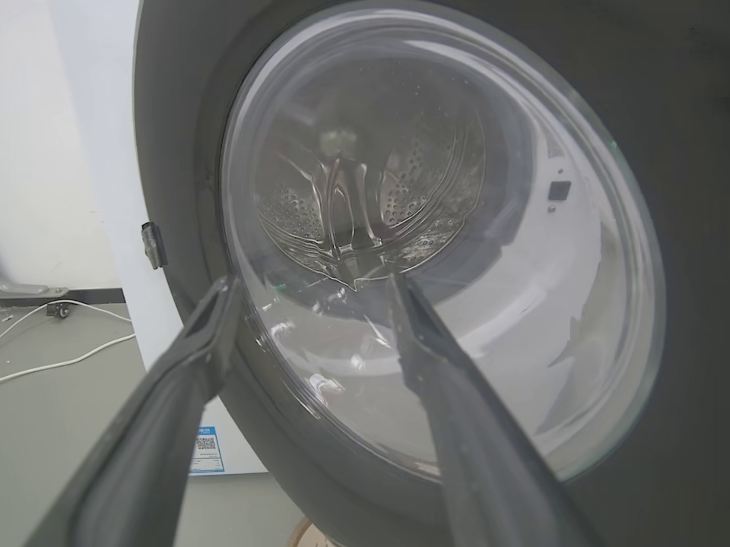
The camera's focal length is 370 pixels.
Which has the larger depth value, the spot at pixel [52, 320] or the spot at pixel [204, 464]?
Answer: The spot at pixel [52, 320]
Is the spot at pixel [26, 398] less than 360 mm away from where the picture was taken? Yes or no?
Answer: No
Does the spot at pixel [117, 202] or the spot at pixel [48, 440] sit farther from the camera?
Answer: The spot at pixel [48, 440]
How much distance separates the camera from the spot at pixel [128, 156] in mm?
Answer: 340 mm
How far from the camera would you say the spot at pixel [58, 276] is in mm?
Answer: 974 mm
